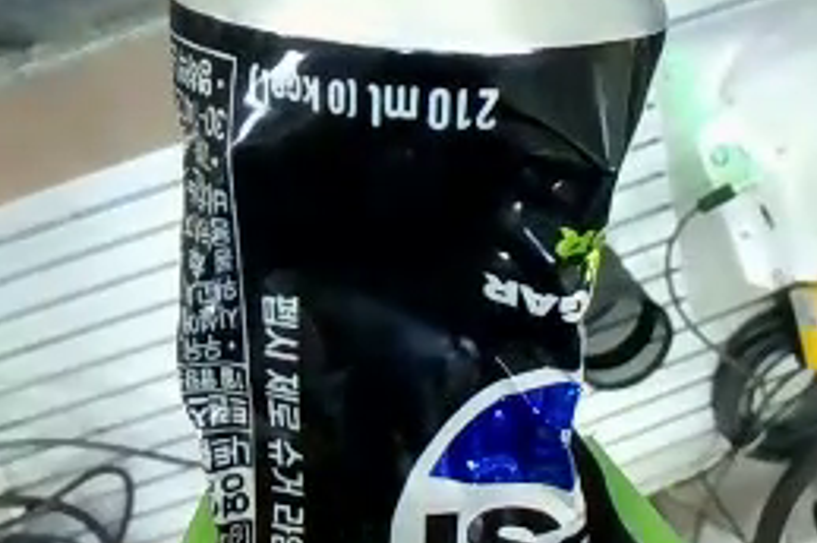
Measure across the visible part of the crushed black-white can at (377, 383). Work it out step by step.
Actual size: about 4.3 cm
Edge pixels: (181, 383), (581, 383)
Apparent size = 581 - 181 = 400 px
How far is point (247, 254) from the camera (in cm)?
11.2
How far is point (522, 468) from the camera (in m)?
0.115
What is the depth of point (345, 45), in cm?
10.3
